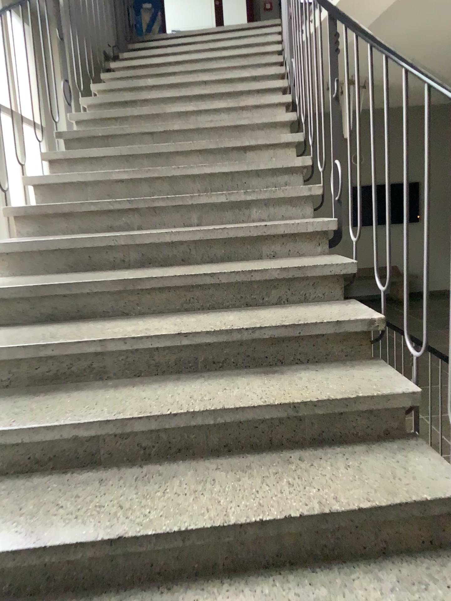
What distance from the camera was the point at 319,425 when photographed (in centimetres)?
150

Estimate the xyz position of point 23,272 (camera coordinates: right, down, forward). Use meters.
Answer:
(-0.90, -0.10, 2.25)

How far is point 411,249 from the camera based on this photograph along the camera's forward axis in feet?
5.18

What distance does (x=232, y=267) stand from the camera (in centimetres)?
199

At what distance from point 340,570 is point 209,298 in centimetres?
109

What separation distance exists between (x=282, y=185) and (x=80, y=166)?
121cm

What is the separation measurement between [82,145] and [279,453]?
2.51m

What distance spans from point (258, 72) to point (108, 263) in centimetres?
268

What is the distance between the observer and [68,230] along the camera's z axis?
2.47 metres

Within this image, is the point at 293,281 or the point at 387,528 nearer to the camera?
the point at 387,528

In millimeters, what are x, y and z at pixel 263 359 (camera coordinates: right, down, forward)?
(136, 230, 1760)

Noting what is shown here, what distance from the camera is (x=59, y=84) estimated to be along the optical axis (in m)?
4.34

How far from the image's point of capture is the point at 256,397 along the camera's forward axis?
58.9 inches

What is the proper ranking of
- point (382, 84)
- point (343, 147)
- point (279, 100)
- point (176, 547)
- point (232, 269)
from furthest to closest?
1. point (279, 100)
2. point (343, 147)
3. point (232, 269)
4. point (382, 84)
5. point (176, 547)

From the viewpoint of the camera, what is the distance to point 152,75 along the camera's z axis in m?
4.39

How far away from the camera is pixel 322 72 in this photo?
242 cm

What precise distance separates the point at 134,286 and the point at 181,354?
41cm

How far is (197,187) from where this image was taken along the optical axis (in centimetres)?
272

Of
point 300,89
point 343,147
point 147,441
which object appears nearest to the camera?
point 147,441

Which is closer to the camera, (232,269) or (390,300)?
(390,300)

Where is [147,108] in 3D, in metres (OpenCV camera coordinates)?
(-0.57, -1.39, 3.75)

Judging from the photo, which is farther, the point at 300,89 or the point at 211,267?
the point at 300,89

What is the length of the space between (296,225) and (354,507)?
54.0 inches
